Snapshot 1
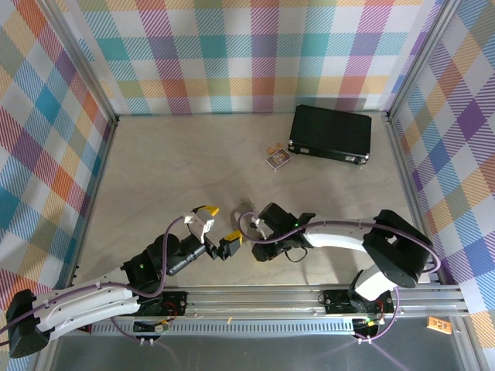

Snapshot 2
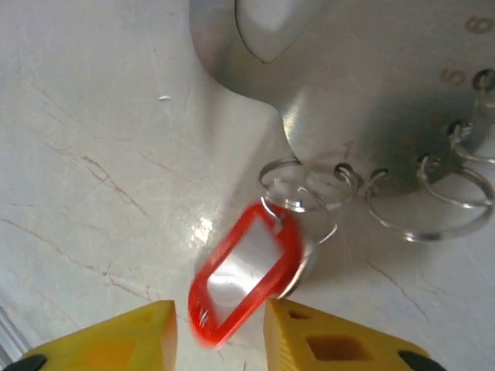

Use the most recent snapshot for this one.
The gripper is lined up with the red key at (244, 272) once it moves 7 mm to the right and 9 mm up.
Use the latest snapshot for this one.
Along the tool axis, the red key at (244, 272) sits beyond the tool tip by 8 mm.
